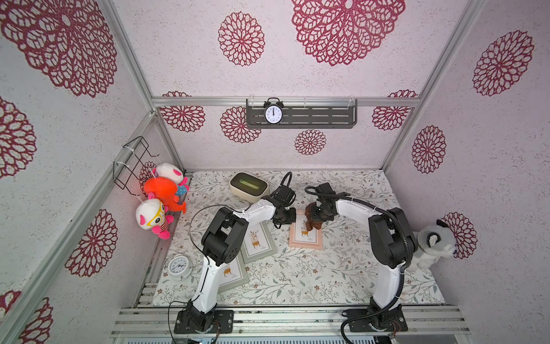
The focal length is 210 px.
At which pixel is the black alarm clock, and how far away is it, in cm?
(273, 107), 90.7 cm
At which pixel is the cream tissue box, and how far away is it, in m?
(243, 187), 1.079 m
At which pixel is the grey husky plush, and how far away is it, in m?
(438, 241), 0.739 m
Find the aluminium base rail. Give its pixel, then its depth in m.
(438, 321), 0.771 m
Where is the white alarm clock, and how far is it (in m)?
(180, 266), 0.847 m
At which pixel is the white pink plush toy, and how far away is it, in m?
(169, 171), 0.958 m
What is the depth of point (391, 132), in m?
1.097
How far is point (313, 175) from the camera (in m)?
1.223
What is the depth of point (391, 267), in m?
0.549
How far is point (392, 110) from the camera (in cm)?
100.3
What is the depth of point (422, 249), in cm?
79.4
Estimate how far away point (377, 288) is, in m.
0.643
